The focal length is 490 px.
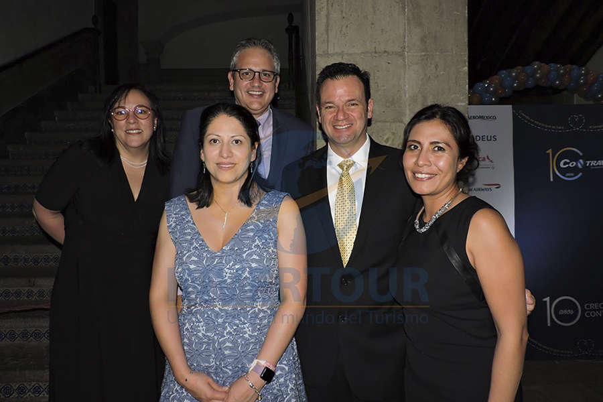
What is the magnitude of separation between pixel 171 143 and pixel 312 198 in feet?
12.2

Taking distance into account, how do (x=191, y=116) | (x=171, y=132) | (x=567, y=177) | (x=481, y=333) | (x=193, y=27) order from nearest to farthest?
(x=481, y=333) < (x=191, y=116) < (x=567, y=177) < (x=171, y=132) < (x=193, y=27)

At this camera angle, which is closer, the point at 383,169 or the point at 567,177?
the point at 383,169

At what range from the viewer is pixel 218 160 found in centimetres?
184

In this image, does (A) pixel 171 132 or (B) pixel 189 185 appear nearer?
(B) pixel 189 185

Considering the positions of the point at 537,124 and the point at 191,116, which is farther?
the point at 537,124

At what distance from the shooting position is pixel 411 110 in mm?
2969

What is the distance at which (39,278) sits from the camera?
400 cm

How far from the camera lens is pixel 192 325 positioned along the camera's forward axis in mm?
1846

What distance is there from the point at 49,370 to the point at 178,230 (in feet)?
3.77

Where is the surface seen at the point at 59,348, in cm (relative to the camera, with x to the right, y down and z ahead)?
(-117, 71, 236)

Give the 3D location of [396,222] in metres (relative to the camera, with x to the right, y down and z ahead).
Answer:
(0.39, 0.09, 1.99)

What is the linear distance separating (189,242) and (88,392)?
1095 millimetres

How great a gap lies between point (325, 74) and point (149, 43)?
10.4 m

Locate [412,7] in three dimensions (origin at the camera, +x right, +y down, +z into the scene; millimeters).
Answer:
(669, -1167, 2934)

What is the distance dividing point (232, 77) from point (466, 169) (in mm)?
1282

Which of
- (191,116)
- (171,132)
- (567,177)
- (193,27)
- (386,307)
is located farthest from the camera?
(193,27)

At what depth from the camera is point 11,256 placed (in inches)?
169

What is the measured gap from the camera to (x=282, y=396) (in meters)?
1.85

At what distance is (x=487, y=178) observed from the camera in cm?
471

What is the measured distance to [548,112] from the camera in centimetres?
469

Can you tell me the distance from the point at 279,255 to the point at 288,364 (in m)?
0.43

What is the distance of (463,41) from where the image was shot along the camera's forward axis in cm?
294
